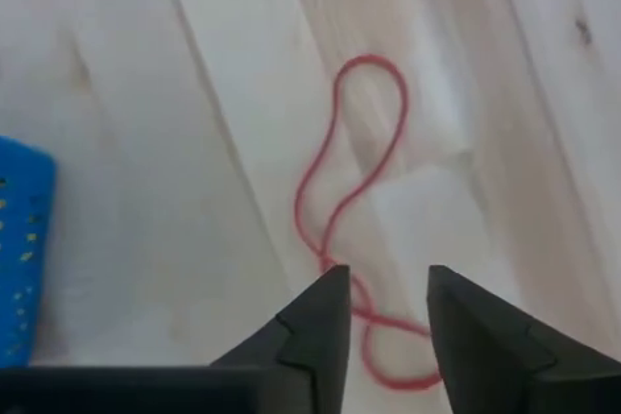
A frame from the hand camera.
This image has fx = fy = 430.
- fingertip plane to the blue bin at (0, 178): 27 millimetres
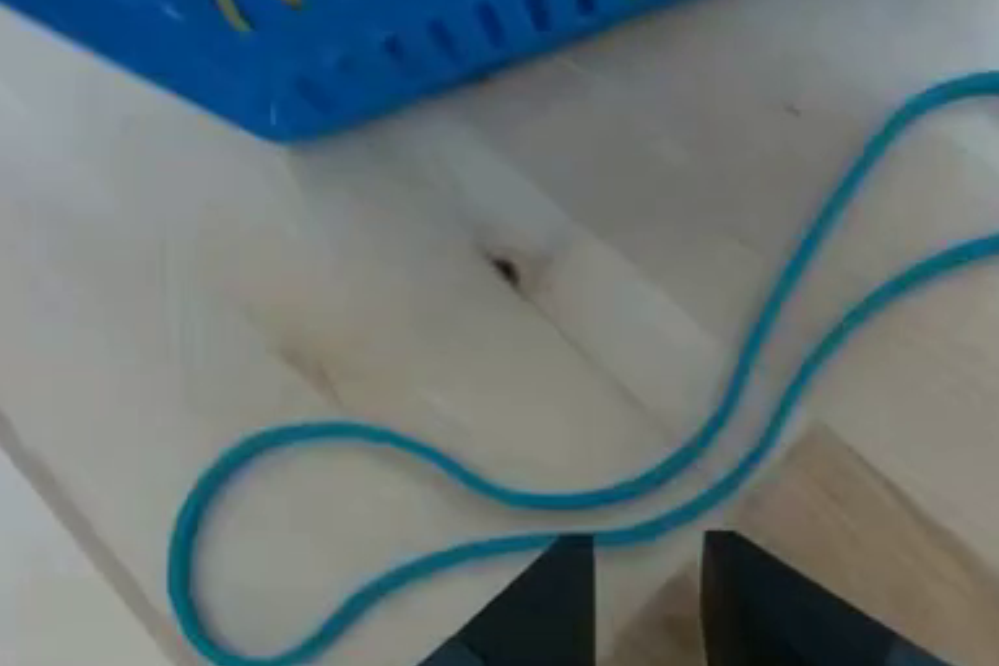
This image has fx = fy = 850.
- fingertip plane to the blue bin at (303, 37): 25 millimetres
